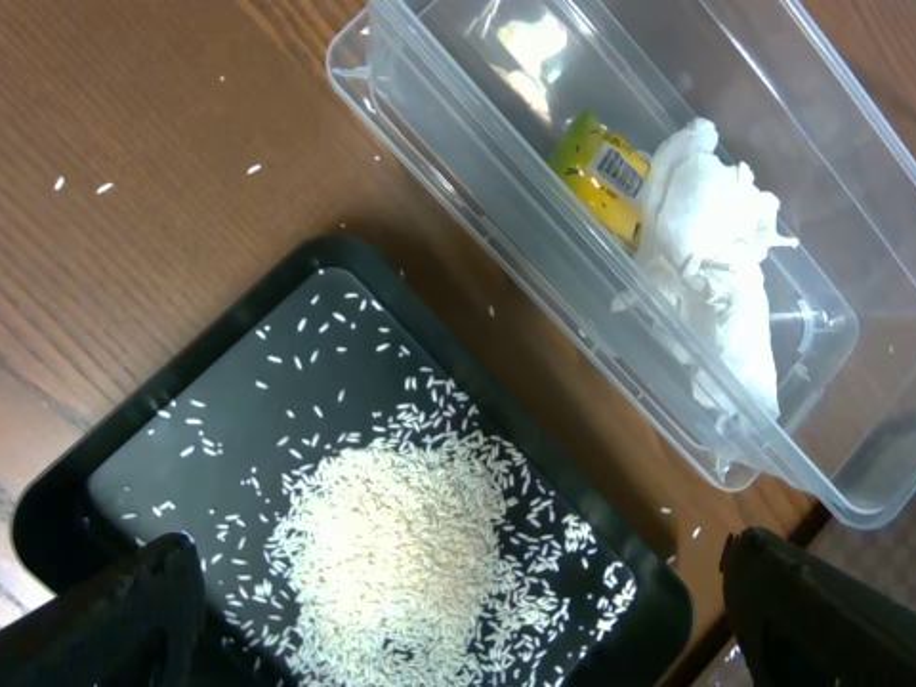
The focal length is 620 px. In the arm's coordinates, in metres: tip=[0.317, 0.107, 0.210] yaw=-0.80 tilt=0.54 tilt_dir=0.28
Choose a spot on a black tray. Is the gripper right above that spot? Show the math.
Black tray: pixel (124, 470)
Where the gripper would land: (334, 419)
Offset right in the image ≈ -0.094 m
Offset up in the image ≈ -0.022 m
Image right, in the arm's axes = (cos(yaw), sin(yaw)) = (cos(-0.80), sin(-0.80)) = (0.697, -0.717)
Image up, in the arm's axes = (-sin(yaw), cos(yaw)) = (0.717, 0.697)
Move = offset right · image right + offset up · image up = -0.094 · (0.697, -0.717) + (-0.022) · (0.717, 0.697) = (-0.081, 0.052) m
Goal = tip + move = (0.317, 0.107) + (-0.081, 0.052) = (0.236, 0.159) m
Distance to move = √((-0.081)² + 0.052²) = 0.096 m
Lined up (within 0.02 m)? 0.096 ≥ 0.02, so no
